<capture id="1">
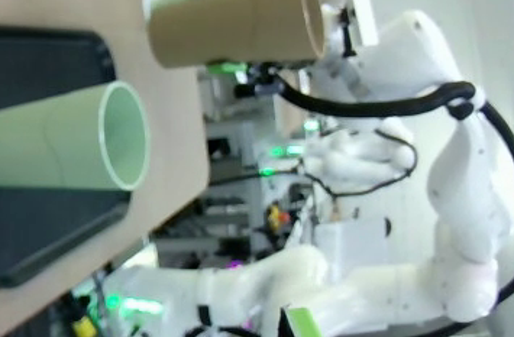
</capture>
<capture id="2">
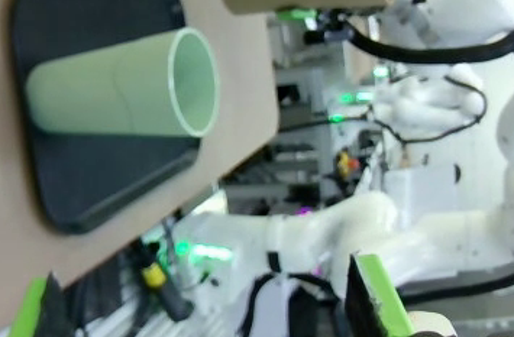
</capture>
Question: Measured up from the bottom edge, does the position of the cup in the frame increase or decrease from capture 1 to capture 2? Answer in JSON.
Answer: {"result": "increase"}

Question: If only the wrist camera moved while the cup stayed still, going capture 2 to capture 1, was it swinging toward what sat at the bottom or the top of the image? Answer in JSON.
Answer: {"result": "the top"}

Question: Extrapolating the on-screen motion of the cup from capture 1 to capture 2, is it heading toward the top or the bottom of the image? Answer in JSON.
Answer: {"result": "the top"}

